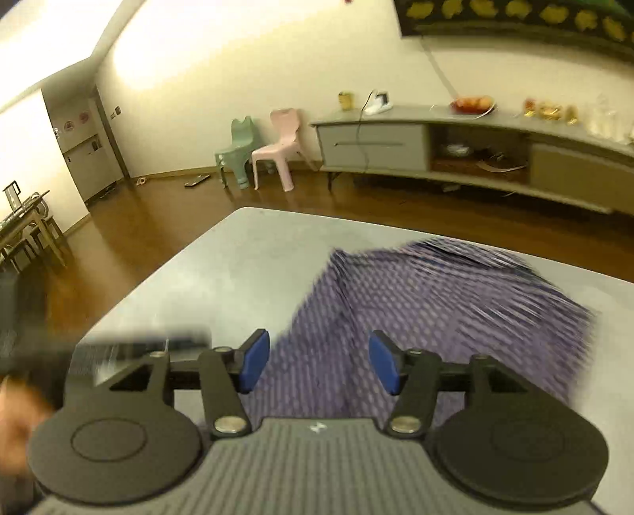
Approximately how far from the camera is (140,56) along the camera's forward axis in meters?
2.210

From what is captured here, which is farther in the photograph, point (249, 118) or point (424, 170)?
point (249, 118)

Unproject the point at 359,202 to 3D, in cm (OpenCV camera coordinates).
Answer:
(21.3, -41.1, 161.5)

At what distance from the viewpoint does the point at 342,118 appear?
1432mm

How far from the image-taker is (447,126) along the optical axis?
1271 mm

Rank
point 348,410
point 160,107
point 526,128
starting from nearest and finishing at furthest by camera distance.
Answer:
point 348,410 < point 526,128 < point 160,107

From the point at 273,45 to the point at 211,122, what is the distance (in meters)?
1.091

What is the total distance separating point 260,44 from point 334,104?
2.490 feet

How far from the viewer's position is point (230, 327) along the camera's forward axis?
0.333 meters

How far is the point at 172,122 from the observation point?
2.685 metres

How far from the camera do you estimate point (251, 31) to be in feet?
5.127

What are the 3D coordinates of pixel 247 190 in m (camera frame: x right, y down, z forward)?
(-0.580, -0.673, 2.220)

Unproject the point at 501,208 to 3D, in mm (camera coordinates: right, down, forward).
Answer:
(908, -338, 1265)

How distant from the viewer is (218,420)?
0.189 feet

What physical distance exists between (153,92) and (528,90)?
3.543 m

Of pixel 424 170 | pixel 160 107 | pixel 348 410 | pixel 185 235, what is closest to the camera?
pixel 348 410

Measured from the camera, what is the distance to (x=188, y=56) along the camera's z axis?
196.8 centimetres

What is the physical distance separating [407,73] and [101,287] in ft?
7.874

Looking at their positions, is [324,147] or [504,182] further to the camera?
[324,147]

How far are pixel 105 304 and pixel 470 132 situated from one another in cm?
229.1

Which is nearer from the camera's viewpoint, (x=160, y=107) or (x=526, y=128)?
(x=526, y=128)

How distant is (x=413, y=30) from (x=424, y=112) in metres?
0.464

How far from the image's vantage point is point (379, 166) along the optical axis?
4.759 feet
